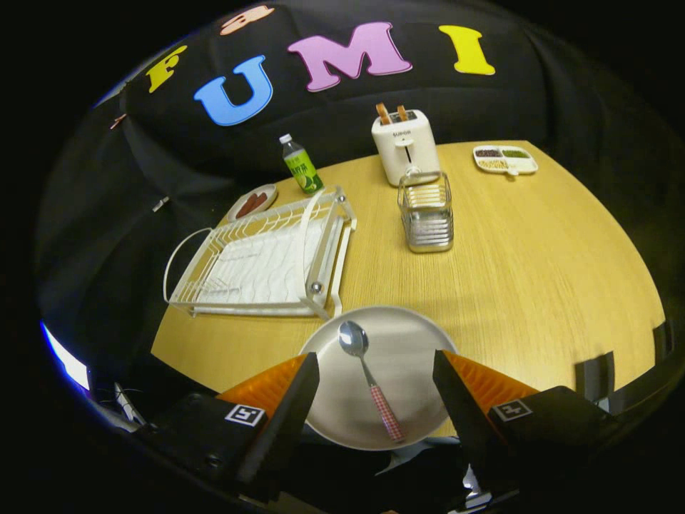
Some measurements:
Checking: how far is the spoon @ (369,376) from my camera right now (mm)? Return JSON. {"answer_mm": 226}
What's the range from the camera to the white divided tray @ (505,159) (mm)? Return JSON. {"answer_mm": 411}
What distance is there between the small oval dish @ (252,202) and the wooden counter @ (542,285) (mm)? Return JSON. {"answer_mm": 824}
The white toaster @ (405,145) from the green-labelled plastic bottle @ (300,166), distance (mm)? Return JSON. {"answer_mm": 276}
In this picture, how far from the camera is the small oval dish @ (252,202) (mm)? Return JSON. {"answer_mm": 753}
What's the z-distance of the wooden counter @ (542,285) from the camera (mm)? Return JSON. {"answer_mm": 210}
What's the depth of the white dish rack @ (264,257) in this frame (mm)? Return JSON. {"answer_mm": 486}
